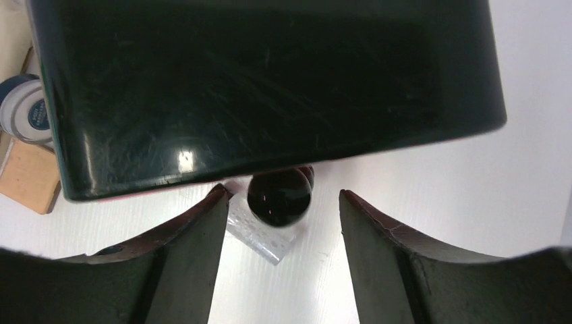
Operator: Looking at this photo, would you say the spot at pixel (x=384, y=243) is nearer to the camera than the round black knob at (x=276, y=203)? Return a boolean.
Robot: true
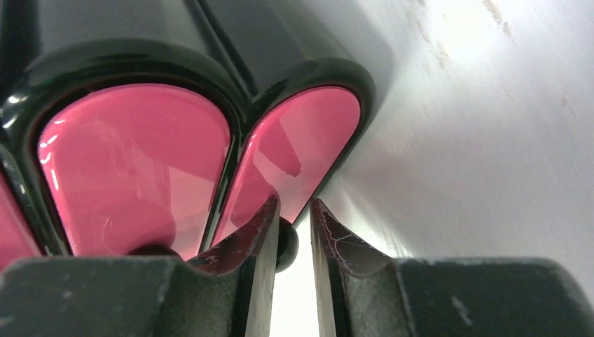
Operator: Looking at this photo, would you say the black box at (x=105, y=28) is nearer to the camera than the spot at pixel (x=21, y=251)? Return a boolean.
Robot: true
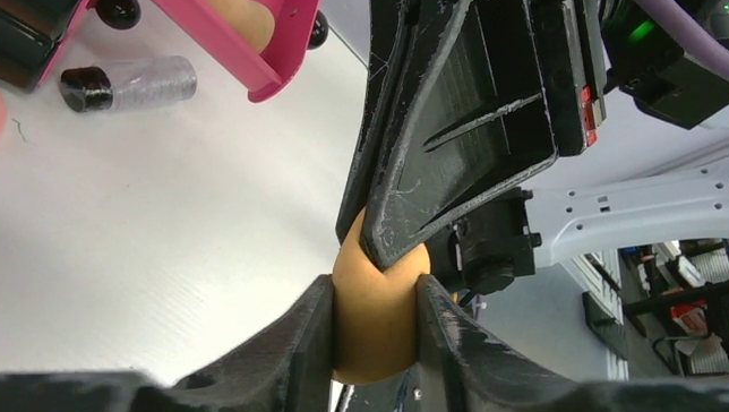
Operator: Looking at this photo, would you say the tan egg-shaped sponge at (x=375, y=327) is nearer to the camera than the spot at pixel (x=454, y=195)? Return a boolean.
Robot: true
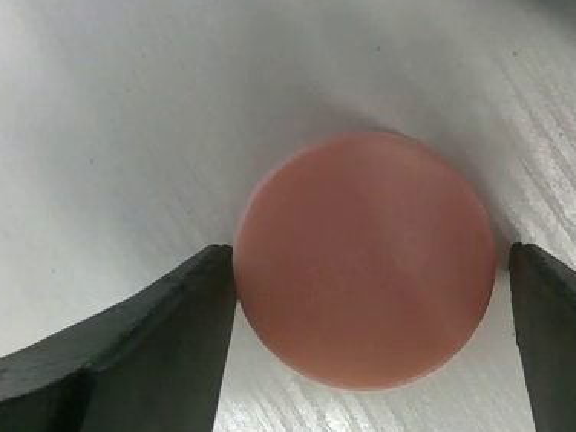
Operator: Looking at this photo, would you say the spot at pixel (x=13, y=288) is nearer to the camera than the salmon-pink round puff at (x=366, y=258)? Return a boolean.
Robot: false
